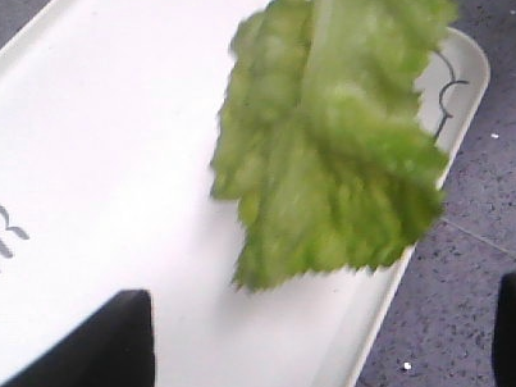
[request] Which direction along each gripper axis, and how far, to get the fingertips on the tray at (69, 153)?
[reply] 0.135 m to the left, then 0.053 m down, then 0.234 m forward
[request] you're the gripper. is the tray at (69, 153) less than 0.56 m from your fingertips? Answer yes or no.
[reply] Yes
